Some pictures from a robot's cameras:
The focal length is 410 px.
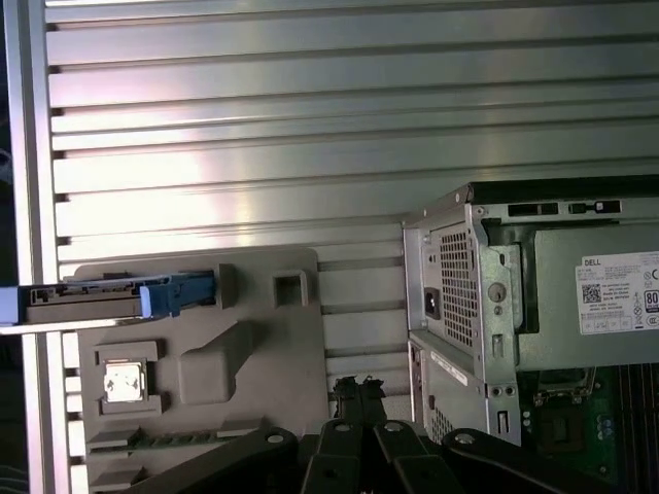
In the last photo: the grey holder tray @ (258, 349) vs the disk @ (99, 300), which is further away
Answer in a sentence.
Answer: Measured from the camera, the farther of the grey holder tray @ (258, 349) and the disk @ (99, 300) is the grey holder tray.
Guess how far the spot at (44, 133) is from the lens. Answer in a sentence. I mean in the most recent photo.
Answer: The camera sees the spot at (44, 133) at a depth of 36.8 cm.
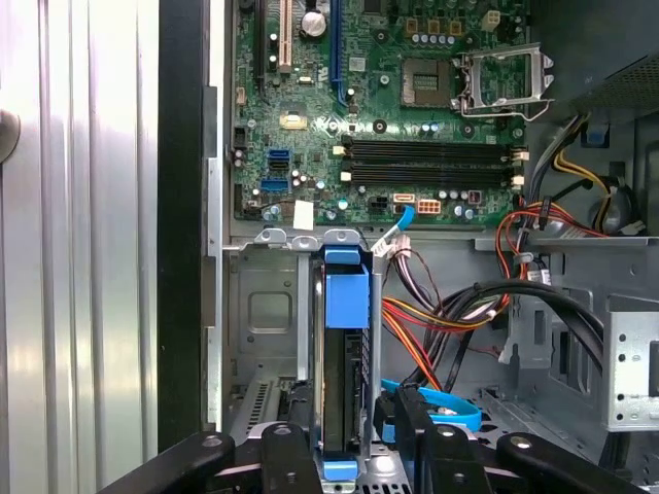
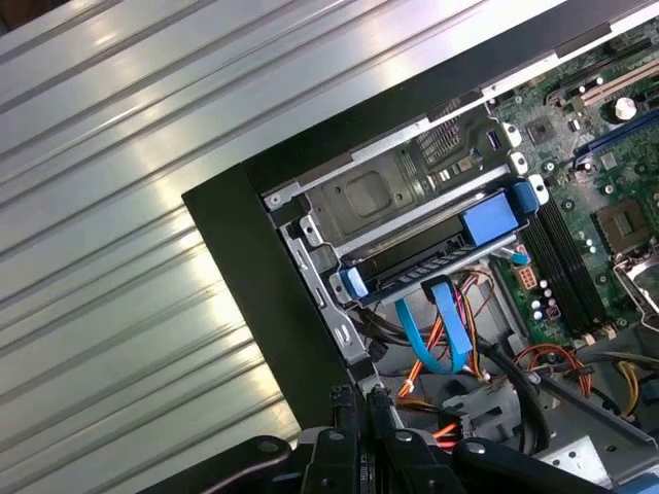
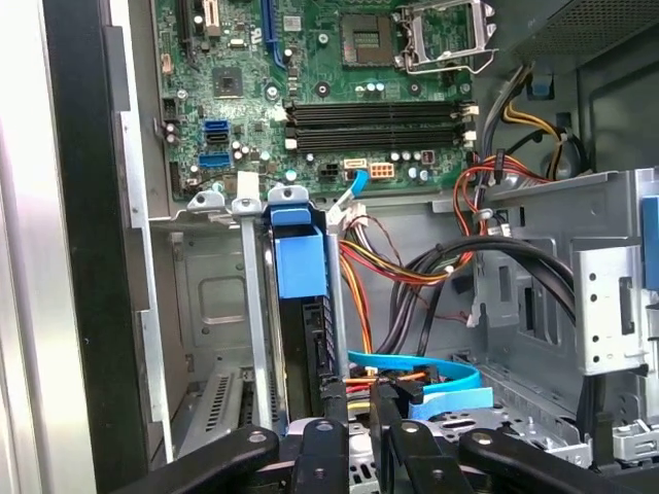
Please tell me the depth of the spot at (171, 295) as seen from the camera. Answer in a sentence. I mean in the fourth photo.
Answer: The camera is separated from the spot at (171, 295) by 29.9 cm.
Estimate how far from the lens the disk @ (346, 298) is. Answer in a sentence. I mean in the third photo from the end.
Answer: Relative to the camera, the disk @ (346, 298) sits at a depth of 20.1 cm.
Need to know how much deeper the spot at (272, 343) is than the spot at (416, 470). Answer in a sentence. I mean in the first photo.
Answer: The spot at (272, 343) is farther from the camera than the spot at (416, 470) by 27.4 cm.
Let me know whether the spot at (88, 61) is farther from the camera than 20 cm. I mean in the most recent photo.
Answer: No.
